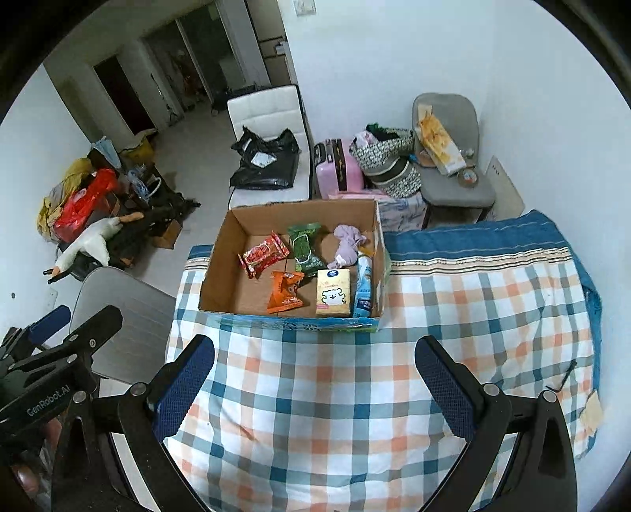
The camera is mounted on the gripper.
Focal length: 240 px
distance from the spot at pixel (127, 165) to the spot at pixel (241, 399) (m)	2.51
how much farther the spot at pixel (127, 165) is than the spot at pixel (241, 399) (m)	1.32
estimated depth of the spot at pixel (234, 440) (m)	0.36
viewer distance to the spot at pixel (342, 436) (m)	0.35
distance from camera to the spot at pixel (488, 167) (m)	0.93
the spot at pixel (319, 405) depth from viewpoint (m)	0.39
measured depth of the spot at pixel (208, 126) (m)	2.74
